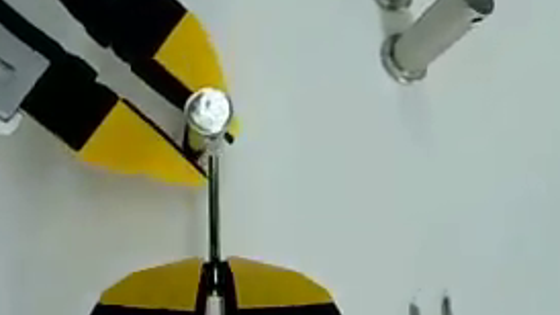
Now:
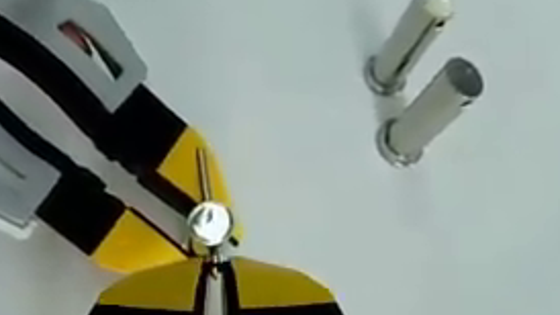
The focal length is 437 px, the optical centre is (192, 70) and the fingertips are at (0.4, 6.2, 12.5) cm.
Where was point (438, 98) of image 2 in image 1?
[447, 14]
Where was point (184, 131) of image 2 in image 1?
[184, 17]
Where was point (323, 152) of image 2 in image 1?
[327, 59]
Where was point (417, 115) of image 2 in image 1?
[424, 30]
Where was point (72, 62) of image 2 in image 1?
out of view
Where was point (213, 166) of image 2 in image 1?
[212, 55]
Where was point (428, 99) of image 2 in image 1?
[436, 14]
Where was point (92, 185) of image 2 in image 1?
[83, 74]
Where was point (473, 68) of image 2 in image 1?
out of view
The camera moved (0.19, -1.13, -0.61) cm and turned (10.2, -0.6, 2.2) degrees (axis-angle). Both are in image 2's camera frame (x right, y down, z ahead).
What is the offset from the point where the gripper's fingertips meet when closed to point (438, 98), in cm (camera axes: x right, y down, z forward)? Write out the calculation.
Same point in image 1: (447, 14)
Lens distortion: too large to triangulate
Depth ≈ 16.0 cm
Right of the camera ≈ 10.2 cm
Down from the camera ≈ 1.2 cm
Offset = (right, down, depth) - fingertips = (10.2, 1.2, 16.0) - (0.4, 6.2, 12.5) = (9.8, -5.0, 3.5) cm
Between the fingers? no
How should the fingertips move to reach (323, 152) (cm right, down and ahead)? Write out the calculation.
Same point in image 1: (327, 59)
Lens distortion: too large to triangulate
Depth ≈ 20.2 cm
Right of the camera ≈ 6.4 cm
Down from the camera ≈ 4.0 cm
Offset = (right, down, depth) - fingertips = (6.4, 4.0, 20.2) - (0.4, 6.2, 12.5) = (6.0, -2.2, 7.7) cm
Between the fingers? no
